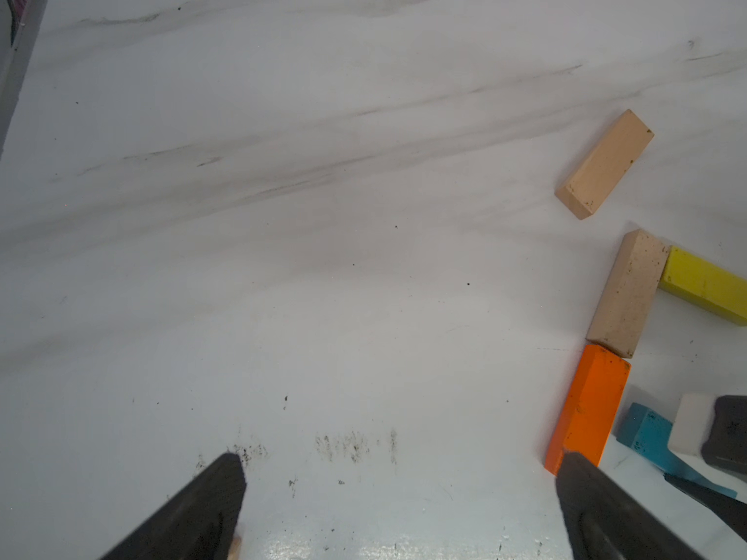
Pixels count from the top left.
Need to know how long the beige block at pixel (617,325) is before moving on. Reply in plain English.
The longest side of the beige block at pixel (617,325) is approximately 3.5 inches.
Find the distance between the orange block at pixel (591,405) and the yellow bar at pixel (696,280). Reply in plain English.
A string stretched from the orange block at pixel (591,405) to the yellow bar at pixel (696,280) would measure 4.9 inches.
